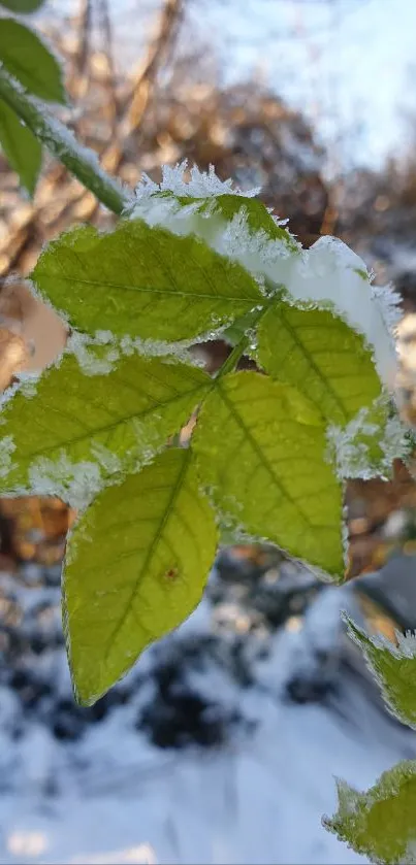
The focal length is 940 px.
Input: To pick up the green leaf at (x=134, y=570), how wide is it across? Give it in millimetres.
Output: Probably around 18 millimetres.
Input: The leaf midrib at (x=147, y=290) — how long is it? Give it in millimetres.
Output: Roughly 30 millimetres at its longest.
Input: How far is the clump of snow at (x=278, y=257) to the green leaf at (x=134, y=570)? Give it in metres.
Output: Around 0.043 metres, point to point.
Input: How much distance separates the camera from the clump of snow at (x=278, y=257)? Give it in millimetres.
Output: Depth: 116 millimetres.
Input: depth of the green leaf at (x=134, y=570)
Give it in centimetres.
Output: Close to 12.0 centimetres.
